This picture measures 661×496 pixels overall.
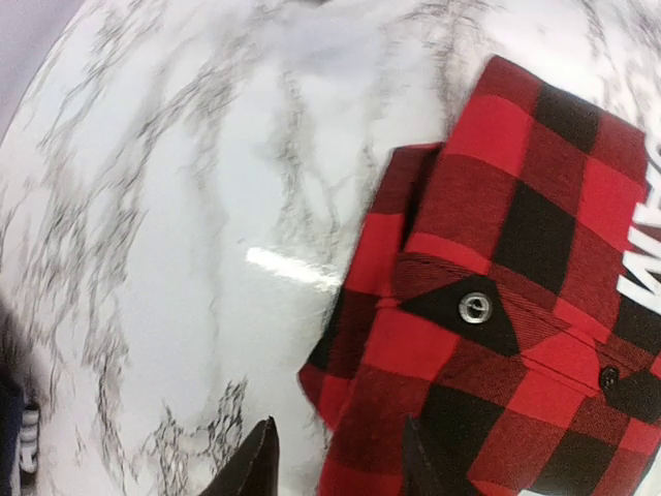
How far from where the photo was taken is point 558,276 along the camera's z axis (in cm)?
12.6

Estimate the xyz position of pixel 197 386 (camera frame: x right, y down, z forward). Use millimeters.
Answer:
(-82, 77, 183)

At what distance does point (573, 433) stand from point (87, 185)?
1.080 feet

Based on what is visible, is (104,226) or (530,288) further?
(104,226)

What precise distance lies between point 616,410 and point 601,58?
0.261 m

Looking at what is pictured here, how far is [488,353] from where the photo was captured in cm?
12.3

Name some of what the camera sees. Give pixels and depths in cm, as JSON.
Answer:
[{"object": "metal snap button", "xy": [474, 307], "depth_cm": 12.3}]

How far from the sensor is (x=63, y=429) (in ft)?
0.601

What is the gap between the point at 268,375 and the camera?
0.182 meters

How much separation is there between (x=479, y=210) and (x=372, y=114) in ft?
0.332

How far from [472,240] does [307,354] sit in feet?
0.348

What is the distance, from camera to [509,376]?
0.407 feet

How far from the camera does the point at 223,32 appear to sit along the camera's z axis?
0.697 ft

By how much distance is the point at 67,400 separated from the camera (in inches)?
7.31

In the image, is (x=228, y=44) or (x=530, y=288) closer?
(x=530, y=288)

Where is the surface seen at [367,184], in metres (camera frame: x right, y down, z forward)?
(0.017, -0.039, 0.192)

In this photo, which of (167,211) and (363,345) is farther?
(167,211)

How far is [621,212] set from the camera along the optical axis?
0.131 metres
